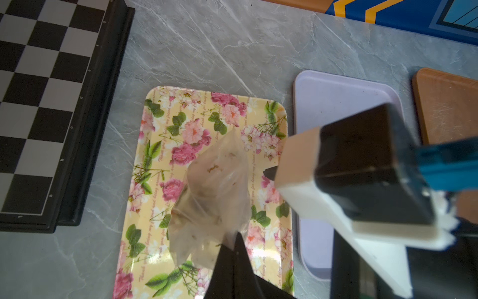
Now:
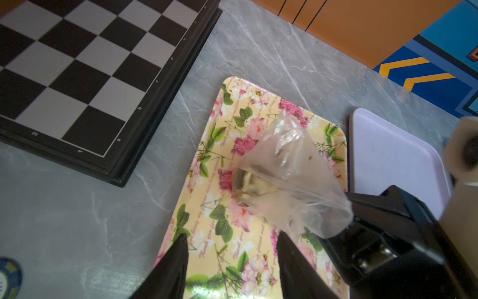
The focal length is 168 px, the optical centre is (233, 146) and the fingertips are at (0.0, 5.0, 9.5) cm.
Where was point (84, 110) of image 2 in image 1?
[12, 180]
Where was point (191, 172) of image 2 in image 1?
[131, 196]
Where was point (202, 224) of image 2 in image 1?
[153, 235]
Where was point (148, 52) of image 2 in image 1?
[56, 100]
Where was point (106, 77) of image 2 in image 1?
[23, 141]
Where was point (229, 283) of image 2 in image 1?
[186, 274]
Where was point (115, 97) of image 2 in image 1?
[36, 157]
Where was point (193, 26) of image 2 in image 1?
[96, 50]
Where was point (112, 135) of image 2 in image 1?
[45, 193]
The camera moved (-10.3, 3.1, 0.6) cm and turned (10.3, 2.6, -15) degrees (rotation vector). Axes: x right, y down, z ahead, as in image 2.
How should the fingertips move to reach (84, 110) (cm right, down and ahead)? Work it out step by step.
Match in image 1: (12, 180)
Lens distortion: small
Corrected for the turn = (12, 180) rotated by (-10.3, -2.6, 15) degrees = (-21, 150)
Parallax in x = -21 - 84 = -105 px
Pixels from centre = -21 - 233 = -254 px
Depth = (focal length * move right - pixels from centre * move ahead) / parallax = (168 * (-10.3) - (-254) * 0.6) / (-105) = (-1730.4 - (-152.4)) / (-105) = -1578 / (-105) = 15.0 cm
Right of the camera: about -13.4 cm
Down from the camera: about -3.0 cm
Offset = (right, down, depth) - fingertips = (-13.4, -3.0, 15.0) - (0.0, 5.0, 9.5) = (-13.4, -8.0, 5.5) cm
Would the fingertips close on that exact spot? no
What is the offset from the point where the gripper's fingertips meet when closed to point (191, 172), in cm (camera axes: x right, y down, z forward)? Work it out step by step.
Match in image 1: (131, 196)
Lens distortion: small
Corrected for the turn = (131, 196) rotated by (-10.3, -2.6, 15) degrees = (99, 200)
Parallax in x = 99 - 191 = -92 px
Pixels from centre = 99 - 233 = -134 px
Depth = (focal length * move right - pixels from centre * move ahead) / parallax = (168 * (-10.3) - (-134) * 0.6) / (-92) = (-1730.4 - (-80.4)) / (-92) = -1650 / (-92) = 17.9 cm
Right of the camera: about -4.5 cm
Down from the camera: about 2.5 cm
Offset = (right, down, depth) - fingertips = (-4.5, 2.5, 17.9) - (0.0, 5.0, 9.5) = (-4.5, -2.5, 8.4) cm
Would the fingertips close on that exact spot? no
